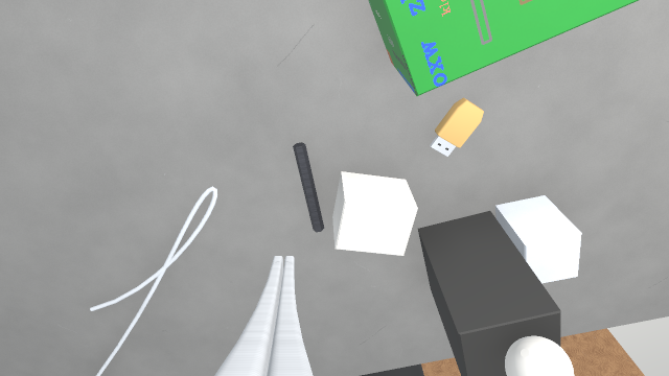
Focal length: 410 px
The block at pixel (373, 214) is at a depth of 24.9 cm.
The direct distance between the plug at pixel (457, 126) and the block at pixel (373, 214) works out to 7.5 cm.
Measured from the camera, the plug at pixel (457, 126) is 25.6 cm away.
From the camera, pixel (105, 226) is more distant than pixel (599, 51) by 4.4 cm.
